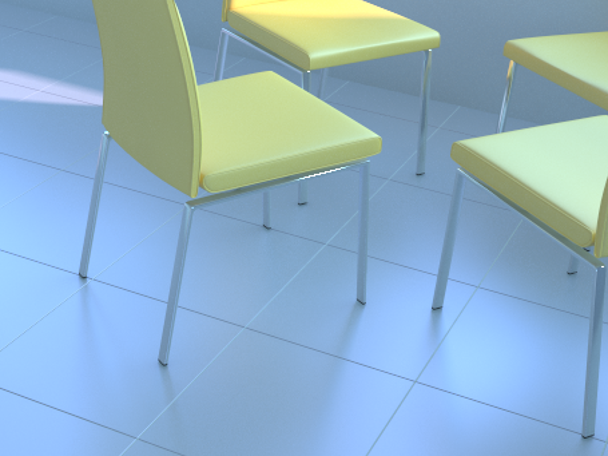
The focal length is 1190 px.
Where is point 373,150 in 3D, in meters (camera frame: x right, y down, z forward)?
(0.13, -0.15, 2.26)

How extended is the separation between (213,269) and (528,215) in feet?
2.37

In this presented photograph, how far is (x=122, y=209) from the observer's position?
2734 millimetres

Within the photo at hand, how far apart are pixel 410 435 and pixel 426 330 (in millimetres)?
335

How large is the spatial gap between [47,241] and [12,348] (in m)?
0.41

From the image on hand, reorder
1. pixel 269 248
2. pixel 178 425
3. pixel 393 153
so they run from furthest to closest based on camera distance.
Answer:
pixel 393 153 > pixel 269 248 > pixel 178 425

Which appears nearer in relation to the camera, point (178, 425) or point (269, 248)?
point (178, 425)

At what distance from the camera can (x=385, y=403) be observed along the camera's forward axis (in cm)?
215

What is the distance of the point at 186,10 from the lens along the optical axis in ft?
12.1

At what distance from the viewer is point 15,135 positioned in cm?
305

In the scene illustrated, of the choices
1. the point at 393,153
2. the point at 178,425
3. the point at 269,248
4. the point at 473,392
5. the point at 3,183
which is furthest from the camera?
the point at 393,153

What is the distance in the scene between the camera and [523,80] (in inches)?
131

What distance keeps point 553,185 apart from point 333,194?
85 cm

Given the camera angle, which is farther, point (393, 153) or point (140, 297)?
point (393, 153)

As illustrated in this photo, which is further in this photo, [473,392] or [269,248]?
[269,248]

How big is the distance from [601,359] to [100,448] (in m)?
0.97

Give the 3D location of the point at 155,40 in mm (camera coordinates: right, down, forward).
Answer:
(-249, -313, 1970)

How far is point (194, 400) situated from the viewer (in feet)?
6.96

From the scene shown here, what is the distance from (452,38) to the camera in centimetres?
336

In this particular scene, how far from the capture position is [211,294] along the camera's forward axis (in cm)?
243

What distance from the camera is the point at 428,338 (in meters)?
2.34

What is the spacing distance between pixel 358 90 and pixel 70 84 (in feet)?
2.76

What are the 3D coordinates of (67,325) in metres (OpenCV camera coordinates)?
(-0.45, 0.19, 2.30)
